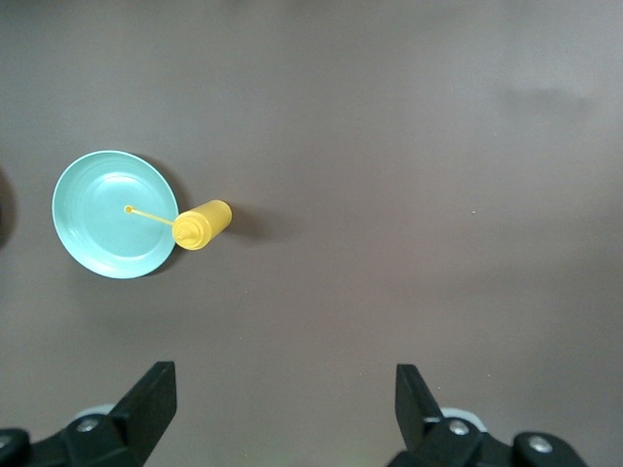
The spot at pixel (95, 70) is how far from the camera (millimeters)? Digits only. 555
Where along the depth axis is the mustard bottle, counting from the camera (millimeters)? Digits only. 453
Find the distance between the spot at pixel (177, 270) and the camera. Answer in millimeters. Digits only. 612
